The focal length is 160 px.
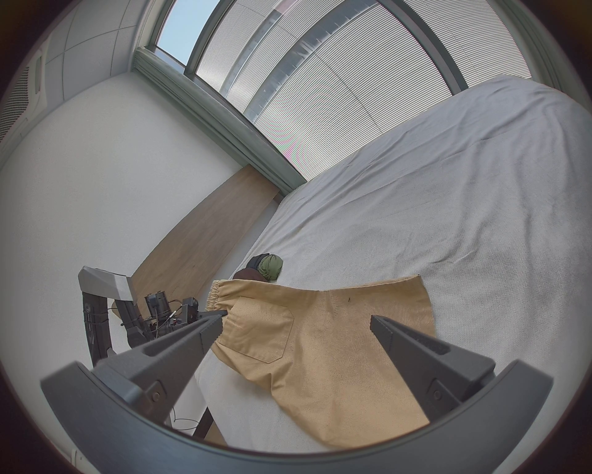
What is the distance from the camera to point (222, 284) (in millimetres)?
356

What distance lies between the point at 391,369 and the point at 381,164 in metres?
0.645

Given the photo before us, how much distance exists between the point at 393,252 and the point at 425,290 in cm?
11.0

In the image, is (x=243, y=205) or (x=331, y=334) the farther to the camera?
(x=243, y=205)

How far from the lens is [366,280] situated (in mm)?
287

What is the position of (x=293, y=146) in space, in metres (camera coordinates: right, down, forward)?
(-0.015, -0.765, 1.244)

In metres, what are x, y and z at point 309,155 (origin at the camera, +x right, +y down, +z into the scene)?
(0.115, -0.681, 1.256)

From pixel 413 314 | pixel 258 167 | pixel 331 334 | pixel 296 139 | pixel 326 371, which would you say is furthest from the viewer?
pixel 258 167

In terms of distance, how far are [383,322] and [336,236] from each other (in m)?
0.394

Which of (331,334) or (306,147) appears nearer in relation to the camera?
(331,334)

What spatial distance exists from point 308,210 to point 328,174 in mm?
406

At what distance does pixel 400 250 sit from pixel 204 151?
1.570 m

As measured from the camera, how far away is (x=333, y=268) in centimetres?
38.2

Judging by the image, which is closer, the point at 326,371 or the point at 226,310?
the point at 326,371

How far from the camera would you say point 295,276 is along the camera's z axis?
481 mm

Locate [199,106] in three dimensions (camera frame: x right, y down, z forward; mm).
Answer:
(-831, -1130, 1016)

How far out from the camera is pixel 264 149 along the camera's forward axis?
1220 mm

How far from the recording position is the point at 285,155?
4.382ft

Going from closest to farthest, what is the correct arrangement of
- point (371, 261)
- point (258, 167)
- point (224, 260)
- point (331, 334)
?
point (331, 334), point (371, 261), point (224, 260), point (258, 167)

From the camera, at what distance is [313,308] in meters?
0.327

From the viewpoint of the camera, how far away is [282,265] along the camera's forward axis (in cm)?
59.4

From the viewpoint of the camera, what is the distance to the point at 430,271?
199 mm
